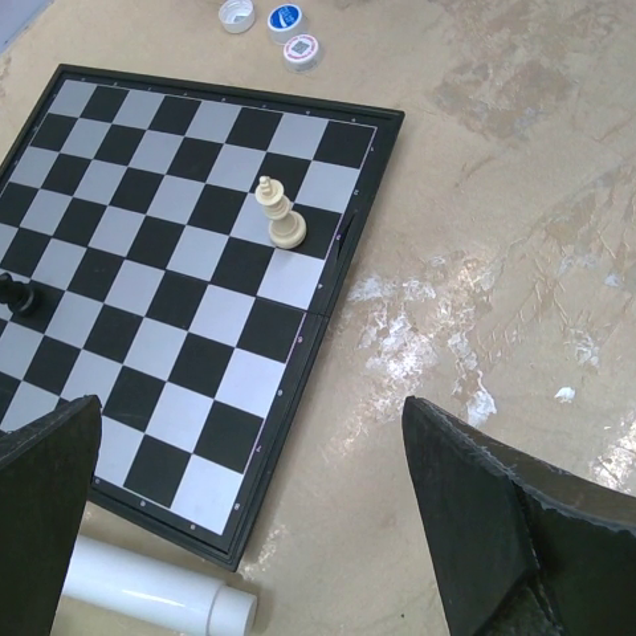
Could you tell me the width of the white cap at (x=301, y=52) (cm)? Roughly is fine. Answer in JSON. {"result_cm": 3}
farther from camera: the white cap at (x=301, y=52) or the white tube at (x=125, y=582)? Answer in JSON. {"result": "white cap"}
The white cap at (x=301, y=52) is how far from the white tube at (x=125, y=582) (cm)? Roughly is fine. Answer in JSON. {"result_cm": 40}
